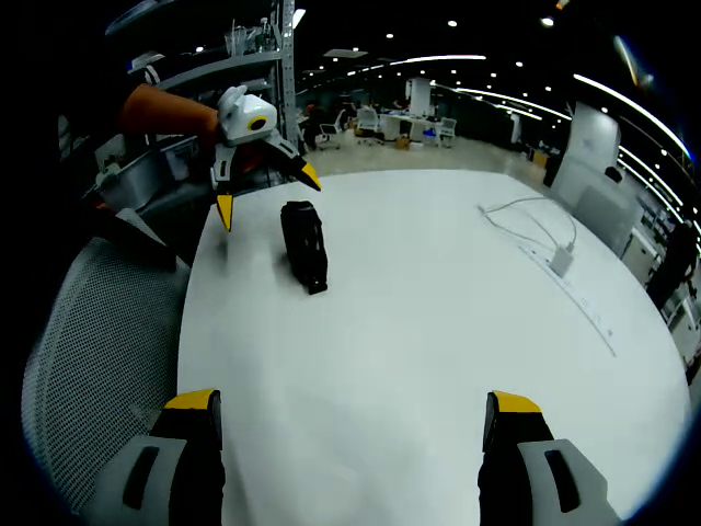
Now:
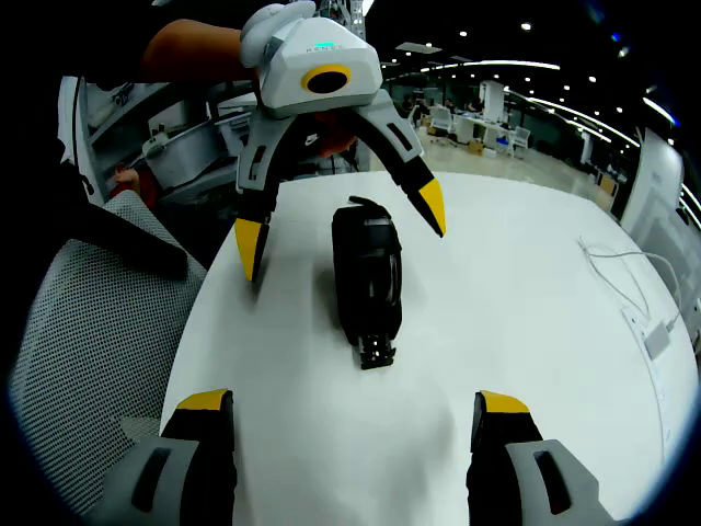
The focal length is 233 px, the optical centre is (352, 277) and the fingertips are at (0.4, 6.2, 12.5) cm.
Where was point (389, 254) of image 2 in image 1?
[313, 225]
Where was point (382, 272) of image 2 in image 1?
[311, 233]
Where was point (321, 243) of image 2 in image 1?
[273, 233]
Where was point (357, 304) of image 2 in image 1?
[302, 253]
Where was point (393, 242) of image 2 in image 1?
[315, 218]
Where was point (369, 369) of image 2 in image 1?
[314, 294]
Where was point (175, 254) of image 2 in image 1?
[168, 252]
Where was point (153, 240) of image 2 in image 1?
[152, 240]
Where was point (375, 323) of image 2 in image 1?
[313, 264]
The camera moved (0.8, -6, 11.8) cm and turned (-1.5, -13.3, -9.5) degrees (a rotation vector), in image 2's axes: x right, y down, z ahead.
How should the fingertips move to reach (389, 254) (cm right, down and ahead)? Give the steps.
Same point in image 1: (313, 225)
Lens distortion: too large to triangulate
Depth by eye: about 14.5 cm
Right of the camera = (x - centre x) * depth / focal length = (389 - 352) * 14.5 / 233 = 2.3 cm
Down from the camera = (y - centre y) * depth / focal length = (254 - 277) * 14.5 / 233 = -1.4 cm
Offset = (right, down, depth) - fingertips = (2.3, -1.4, 14.5) - (0.4, 6.2, 12.5) = (1.9, -7.6, 2.0) cm
Between the fingers? no
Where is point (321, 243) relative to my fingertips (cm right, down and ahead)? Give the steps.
Same point in image 1: (273, 233)
Lens distortion: too large to triangulate
Depth by eye: about 26.9 cm
Right of the camera = (x - centre x) * depth / focal length = (321 - 352) * 26.9 / 233 = -3.6 cm
Down from the camera = (y - centre y) * depth / focal length = (243 - 277) * 26.9 / 233 = -3.9 cm
Offset = (right, down, depth) - fingertips = (-3.6, -3.9, 26.9) - (0.4, 6.2, 12.5) = (-4.0, -10.1, 14.4) cm
Between the fingers? no
